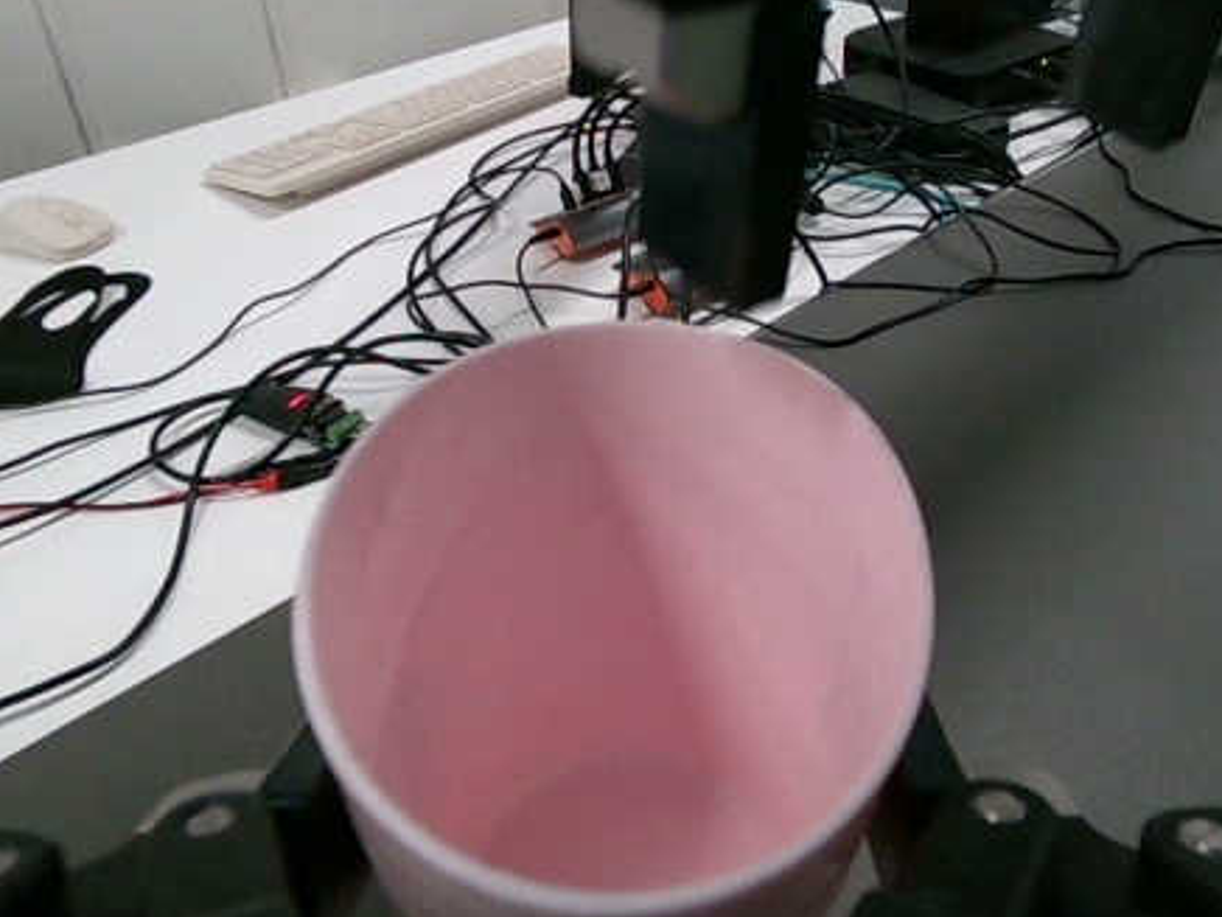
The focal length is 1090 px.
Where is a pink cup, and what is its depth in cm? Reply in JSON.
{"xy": [615, 607], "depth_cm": 16.3}
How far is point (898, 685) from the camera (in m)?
0.117
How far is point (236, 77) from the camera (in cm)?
218.0
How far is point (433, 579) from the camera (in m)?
0.137
